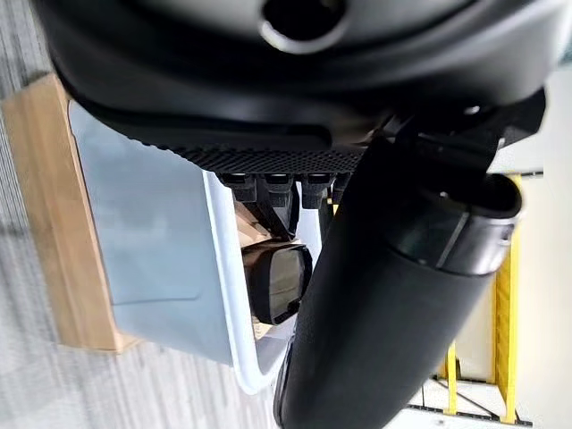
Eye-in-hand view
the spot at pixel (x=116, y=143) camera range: 402 mm
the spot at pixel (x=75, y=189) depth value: 451 mm
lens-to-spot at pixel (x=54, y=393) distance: 512 mm
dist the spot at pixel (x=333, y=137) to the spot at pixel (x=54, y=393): 745 mm
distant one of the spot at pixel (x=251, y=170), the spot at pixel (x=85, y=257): the spot at pixel (x=85, y=257)
